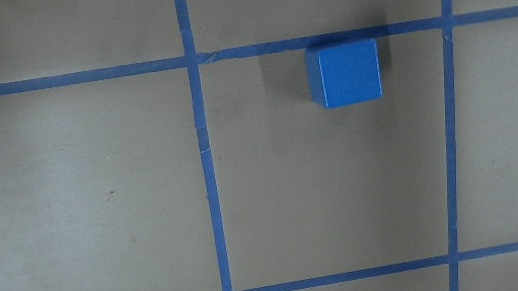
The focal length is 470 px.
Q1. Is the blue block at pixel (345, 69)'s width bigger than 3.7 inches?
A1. no

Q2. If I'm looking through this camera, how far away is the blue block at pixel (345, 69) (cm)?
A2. 38.2

